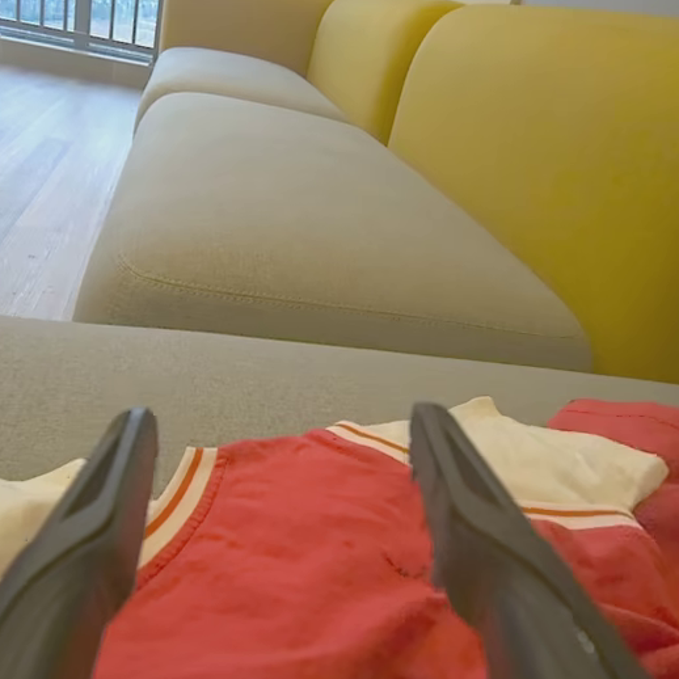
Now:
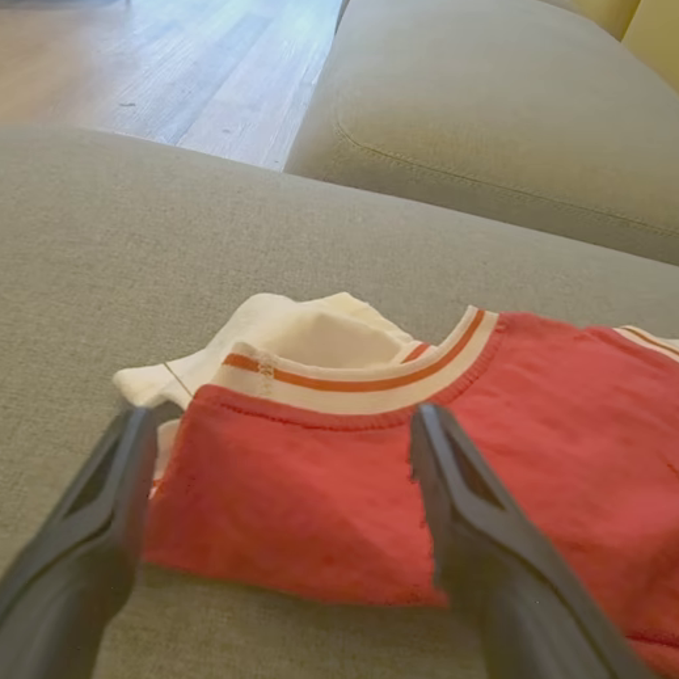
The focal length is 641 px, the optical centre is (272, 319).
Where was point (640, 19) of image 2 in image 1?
[399, 124]
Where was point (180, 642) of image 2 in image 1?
out of view
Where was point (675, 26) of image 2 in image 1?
[429, 128]
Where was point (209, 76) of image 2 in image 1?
[9, 205]
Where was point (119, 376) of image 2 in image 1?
out of view
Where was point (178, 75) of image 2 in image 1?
out of view
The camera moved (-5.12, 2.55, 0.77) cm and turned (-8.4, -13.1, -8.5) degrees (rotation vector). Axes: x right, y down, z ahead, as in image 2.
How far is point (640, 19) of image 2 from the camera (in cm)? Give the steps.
Same point in image 1: (399, 124)
Lens distortion: too large to triangulate
Estimated depth ≈ 120.3 cm
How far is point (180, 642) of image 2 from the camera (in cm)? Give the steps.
Same point in image 1: out of view, so can't triangulate
Estimated depth ≈ 17.5 cm
